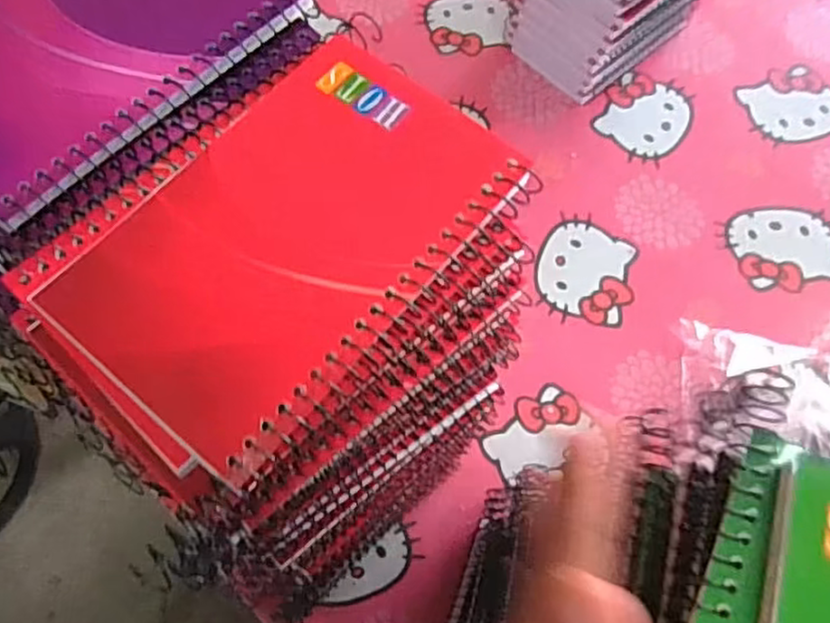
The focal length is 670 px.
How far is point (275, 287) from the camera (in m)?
0.193
